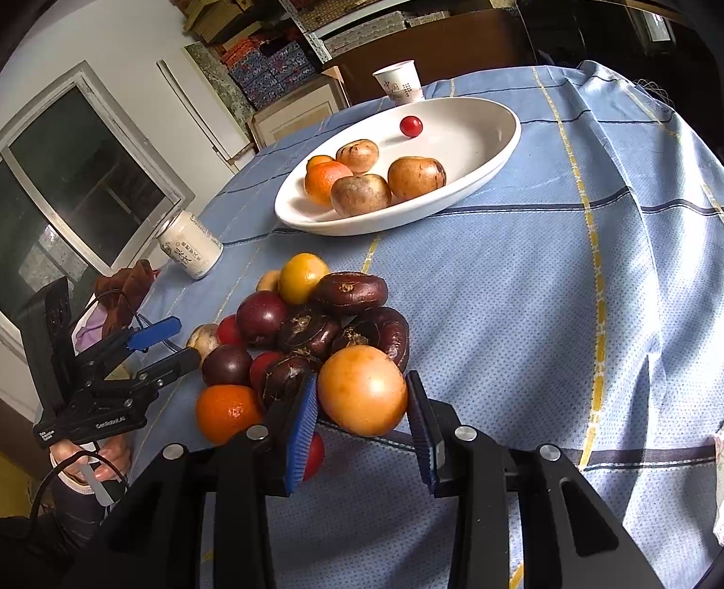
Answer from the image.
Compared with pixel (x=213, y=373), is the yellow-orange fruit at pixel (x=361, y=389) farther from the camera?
no
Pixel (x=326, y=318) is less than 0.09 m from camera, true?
no
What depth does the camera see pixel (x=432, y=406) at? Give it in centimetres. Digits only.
9.1
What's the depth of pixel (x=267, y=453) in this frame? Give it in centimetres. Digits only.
7.0
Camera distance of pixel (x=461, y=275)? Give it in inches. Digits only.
6.6
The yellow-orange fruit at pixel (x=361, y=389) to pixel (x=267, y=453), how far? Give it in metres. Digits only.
0.042
